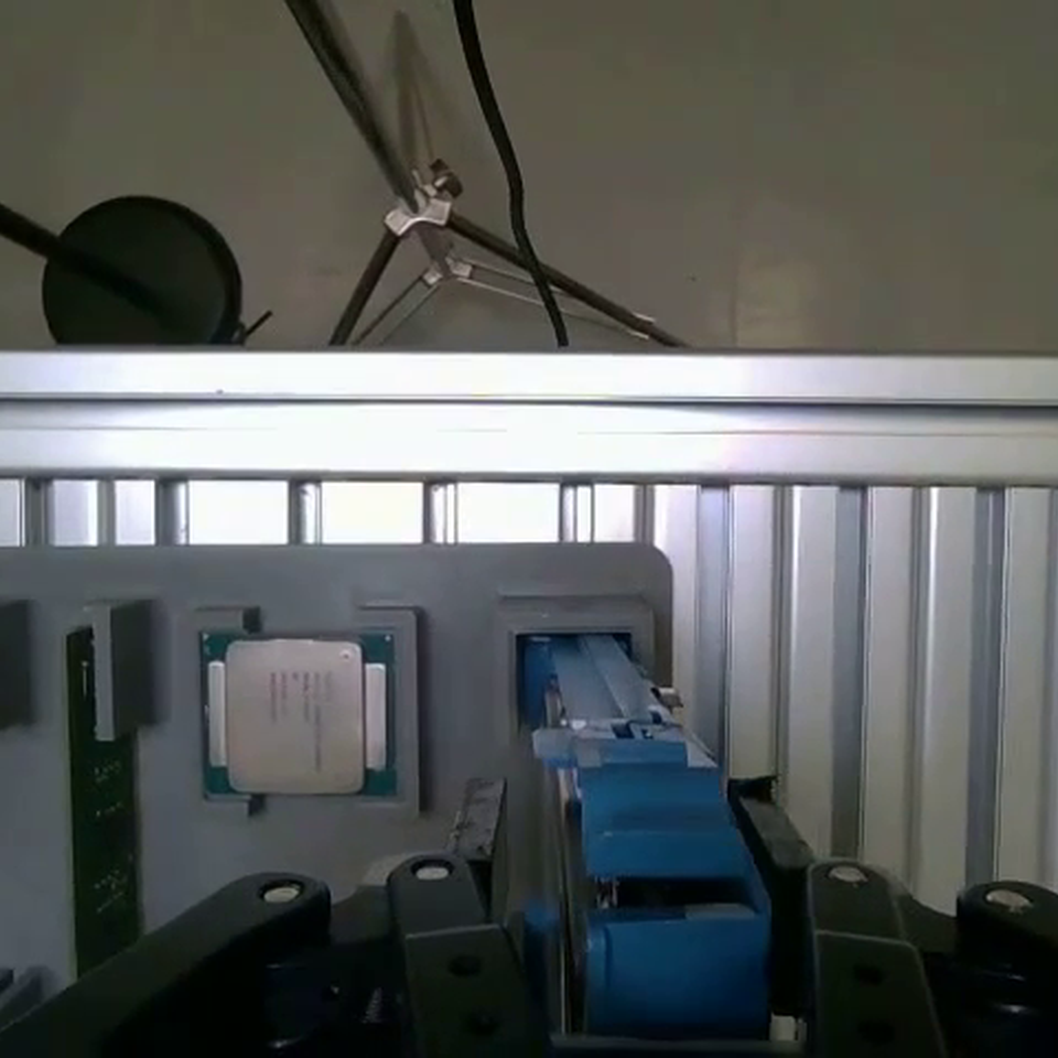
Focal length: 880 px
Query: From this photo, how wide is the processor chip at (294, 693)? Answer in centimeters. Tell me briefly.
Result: For the processor chip at (294, 693), the width is 4.0 centimeters.
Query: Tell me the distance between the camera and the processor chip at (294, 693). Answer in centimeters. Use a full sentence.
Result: The camera is separated from the processor chip at (294, 693) by 23.3 centimeters.
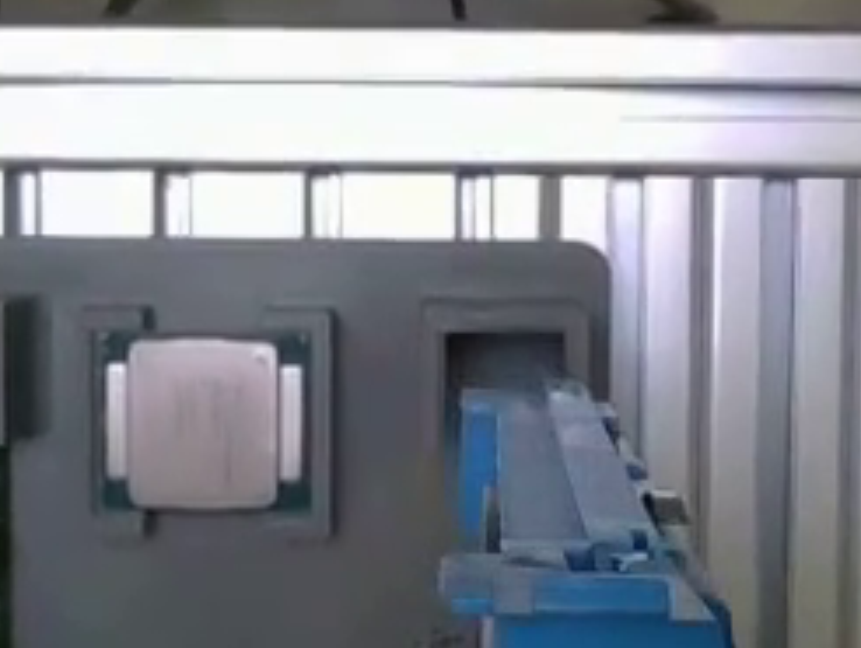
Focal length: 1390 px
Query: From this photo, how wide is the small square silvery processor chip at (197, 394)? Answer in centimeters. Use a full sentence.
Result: For the small square silvery processor chip at (197, 394), the width is 3.7 centimeters.
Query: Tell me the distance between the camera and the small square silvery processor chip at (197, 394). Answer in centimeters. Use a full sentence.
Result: The camera is separated from the small square silvery processor chip at (197, 394) by 34.1 centimeters.
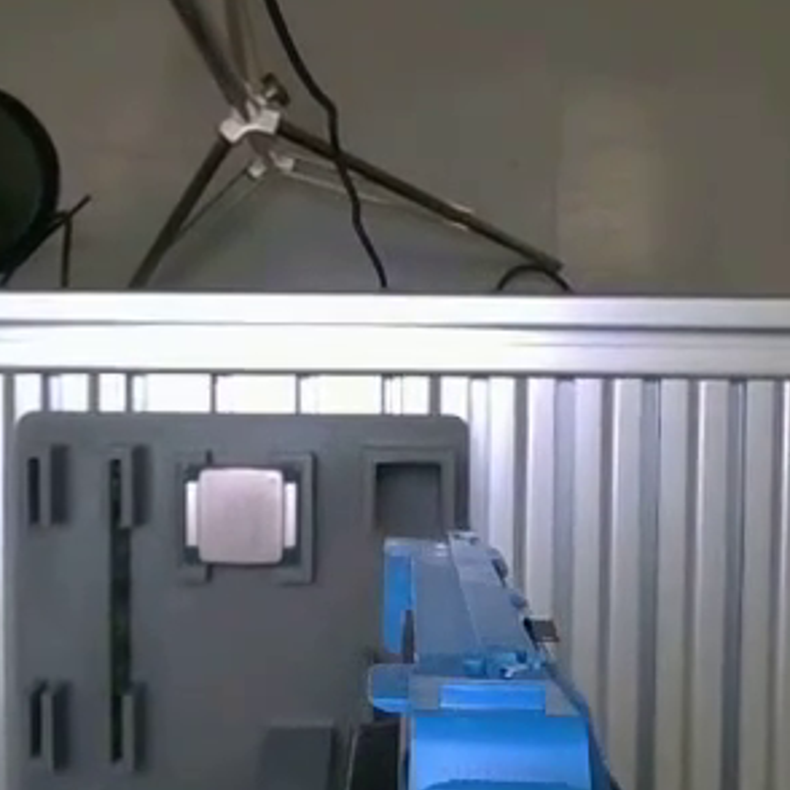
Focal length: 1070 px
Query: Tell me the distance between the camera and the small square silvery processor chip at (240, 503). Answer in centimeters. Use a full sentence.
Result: The camera is separated from the small square silvery processor chip at (240, 503) by 47.0 centimeters.
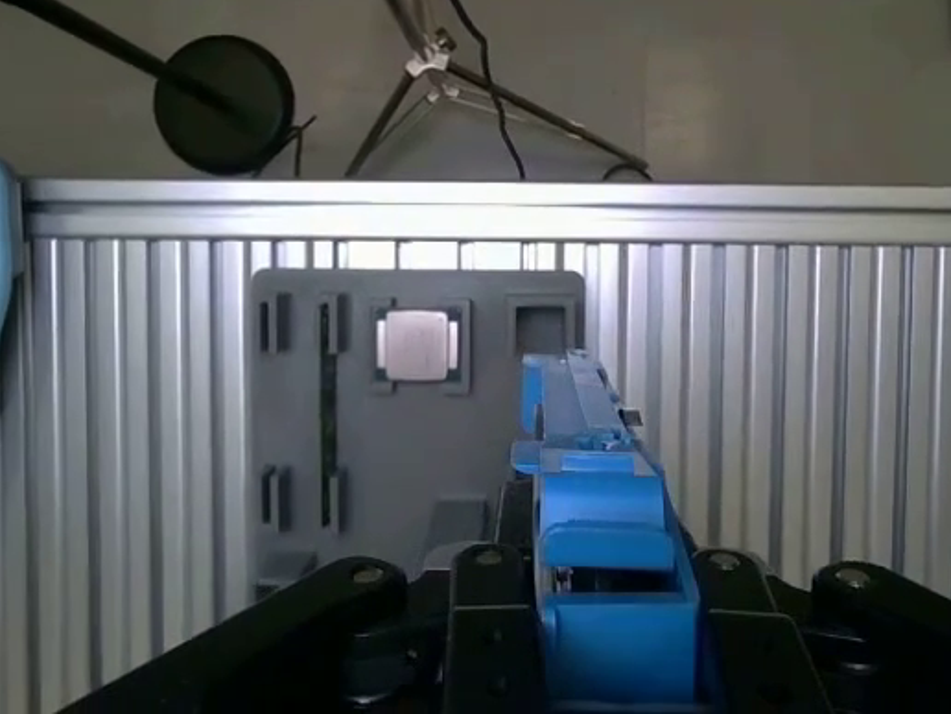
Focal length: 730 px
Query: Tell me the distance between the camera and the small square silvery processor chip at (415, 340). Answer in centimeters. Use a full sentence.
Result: The camera is separated from the small square silvery processor chip at (415, 340) by 43.7 centimeters.
